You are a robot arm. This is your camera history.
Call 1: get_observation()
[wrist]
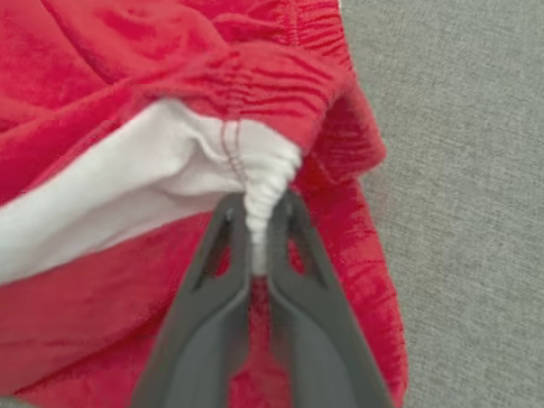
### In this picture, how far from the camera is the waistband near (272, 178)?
~9.7 centimetres.

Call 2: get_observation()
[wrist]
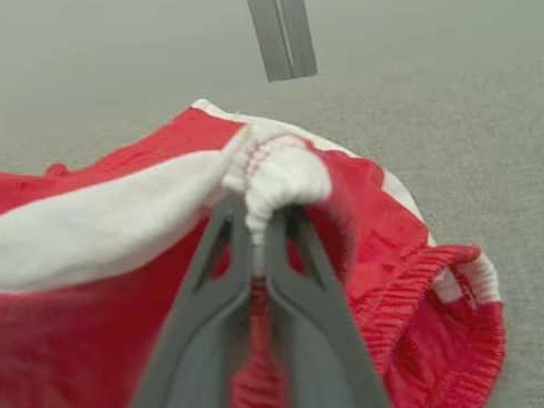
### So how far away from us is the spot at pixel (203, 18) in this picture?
~75.8 centimetres.

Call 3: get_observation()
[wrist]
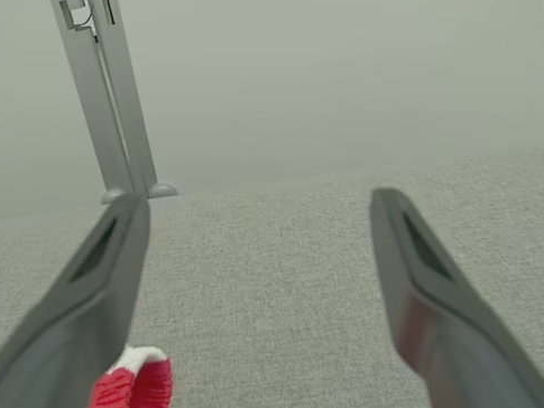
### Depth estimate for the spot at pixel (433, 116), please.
~74.7 centimetres.

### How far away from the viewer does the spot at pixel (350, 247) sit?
~36.7 centimetres.

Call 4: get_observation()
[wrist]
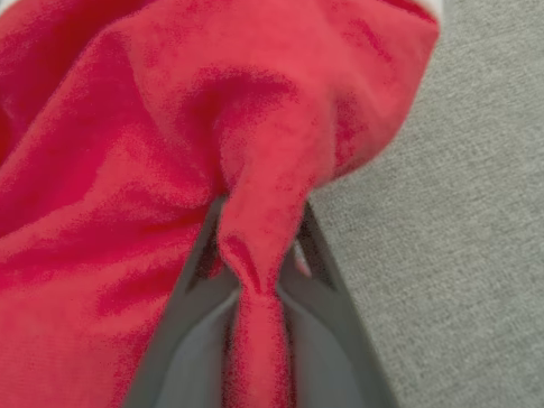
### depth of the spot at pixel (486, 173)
~17.2 centimetres.

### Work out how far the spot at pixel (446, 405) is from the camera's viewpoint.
~13.9 centimetres.

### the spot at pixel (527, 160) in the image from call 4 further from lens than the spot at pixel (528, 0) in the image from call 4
Nope.

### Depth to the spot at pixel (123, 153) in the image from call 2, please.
~41.1 centimetres.

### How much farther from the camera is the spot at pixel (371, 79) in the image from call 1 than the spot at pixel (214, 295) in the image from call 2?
12.7 centimetres.

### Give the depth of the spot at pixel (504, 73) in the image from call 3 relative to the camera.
~72.5 centimetres.

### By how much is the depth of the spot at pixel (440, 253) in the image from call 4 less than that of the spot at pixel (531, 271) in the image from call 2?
8.8 centimetres.

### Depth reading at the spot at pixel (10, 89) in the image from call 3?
~69.2 centimetres.

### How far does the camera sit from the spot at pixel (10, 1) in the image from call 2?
~78.3 centimetres.

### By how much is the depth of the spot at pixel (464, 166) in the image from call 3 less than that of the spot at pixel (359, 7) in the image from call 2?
26.1 centimetres.

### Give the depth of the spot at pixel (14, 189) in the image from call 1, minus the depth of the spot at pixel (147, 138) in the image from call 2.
-30.2 centimetres.

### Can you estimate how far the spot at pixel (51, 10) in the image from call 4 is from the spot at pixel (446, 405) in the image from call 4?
~12.5 centimetres.

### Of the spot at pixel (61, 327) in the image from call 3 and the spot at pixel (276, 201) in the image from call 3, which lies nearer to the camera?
The spot at pixel (61, 327) in the image from call 3.

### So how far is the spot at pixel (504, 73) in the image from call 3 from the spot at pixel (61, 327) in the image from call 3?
~75.1 centimetres.

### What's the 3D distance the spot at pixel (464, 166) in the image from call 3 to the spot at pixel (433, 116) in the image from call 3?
~30.6 centimetres.

